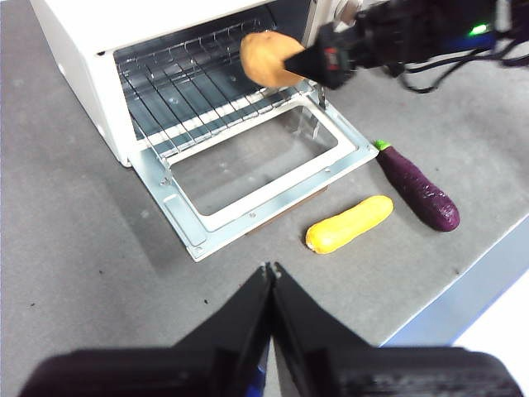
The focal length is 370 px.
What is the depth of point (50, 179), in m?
0.48
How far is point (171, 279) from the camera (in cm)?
43.4
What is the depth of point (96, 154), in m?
0.51
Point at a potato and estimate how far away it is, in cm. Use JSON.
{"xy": [265, 50], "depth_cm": 45.1}
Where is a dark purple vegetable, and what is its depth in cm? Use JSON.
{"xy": [428, 202], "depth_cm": 49.6}
